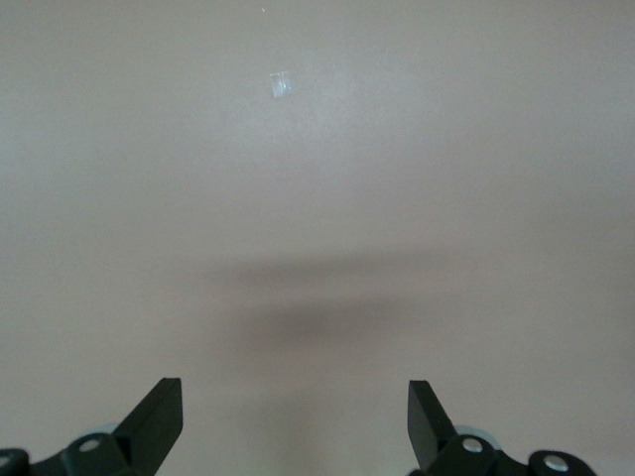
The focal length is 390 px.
Query: Judging from the image, how far is the surface at (400, 239) from the surface at (386, 251)?
Result: About 2.6 cm
Query: distance from the surface at (264, 202) to the surface at (148, 196)?
Result: About 16.2 cm
Query: please estimate depth for the surface at (199, 118)
Result: About 51.2 cm
Query: Estimate the distance between the camera and the surface at (358, 367).
Result: About 58.4 cm
Query: I'm checking: the surface at (386, 251) further than 90 cm from the camera? (Y/N)
Result: N
